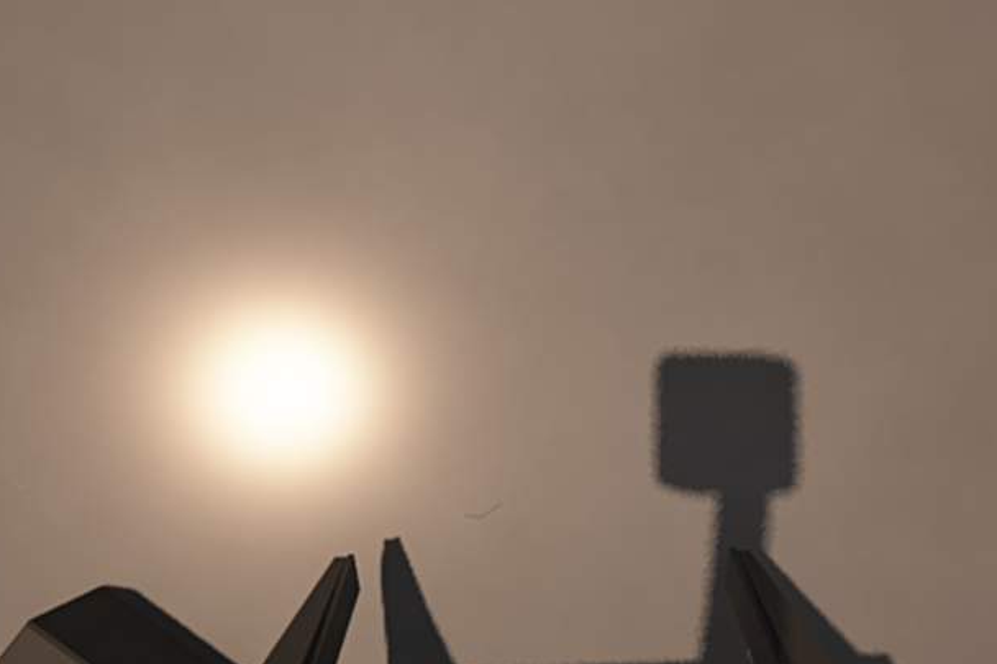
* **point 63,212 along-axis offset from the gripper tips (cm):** 6.0
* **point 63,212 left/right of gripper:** left
